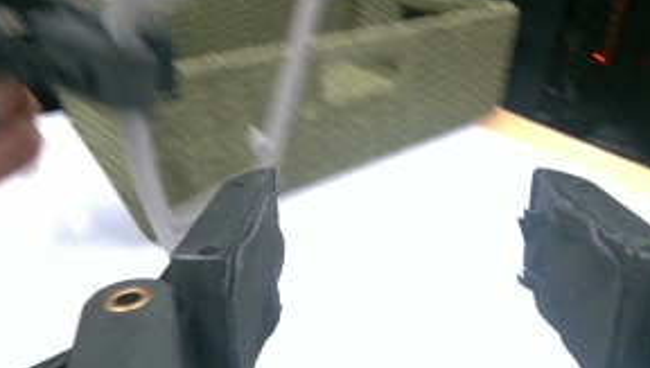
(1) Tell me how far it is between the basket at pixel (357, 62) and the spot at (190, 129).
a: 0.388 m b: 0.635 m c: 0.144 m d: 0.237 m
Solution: c
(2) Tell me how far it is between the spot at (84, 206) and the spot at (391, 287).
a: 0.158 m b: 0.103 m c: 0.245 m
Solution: c
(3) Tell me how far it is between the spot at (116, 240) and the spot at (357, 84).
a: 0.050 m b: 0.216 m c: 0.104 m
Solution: b
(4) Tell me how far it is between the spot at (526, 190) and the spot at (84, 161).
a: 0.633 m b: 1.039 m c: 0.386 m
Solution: c
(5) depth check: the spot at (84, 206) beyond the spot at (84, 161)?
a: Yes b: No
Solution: b
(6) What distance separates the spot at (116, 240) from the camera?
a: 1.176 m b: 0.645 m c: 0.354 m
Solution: c
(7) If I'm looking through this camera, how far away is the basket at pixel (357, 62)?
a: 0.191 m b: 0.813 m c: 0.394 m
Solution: c
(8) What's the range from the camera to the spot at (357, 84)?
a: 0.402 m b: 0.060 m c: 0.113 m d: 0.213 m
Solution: a
